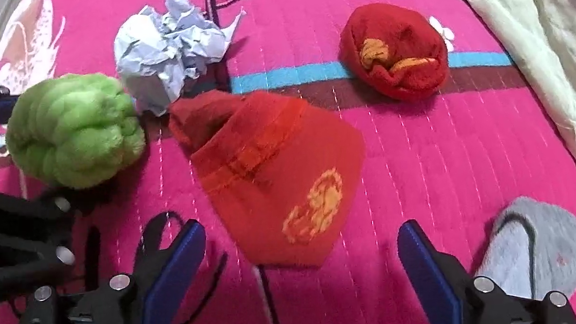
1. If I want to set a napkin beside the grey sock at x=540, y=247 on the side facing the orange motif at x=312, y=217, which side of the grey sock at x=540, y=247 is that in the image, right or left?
left
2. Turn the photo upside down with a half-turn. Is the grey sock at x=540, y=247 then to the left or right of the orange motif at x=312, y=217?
left
